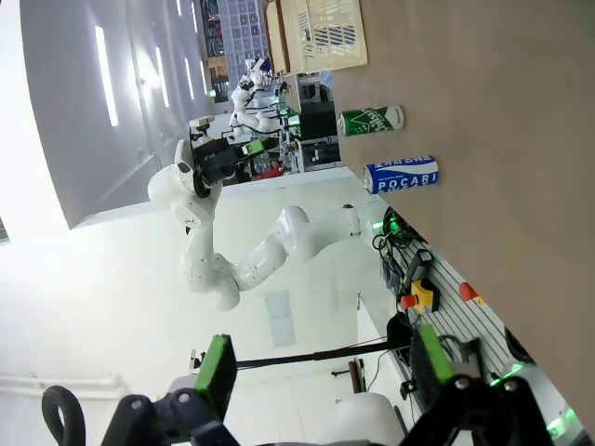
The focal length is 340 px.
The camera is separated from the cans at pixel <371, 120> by 0.608 m.
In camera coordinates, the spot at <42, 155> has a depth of 1.683 m.
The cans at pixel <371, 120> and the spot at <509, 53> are 0.333 m apart.
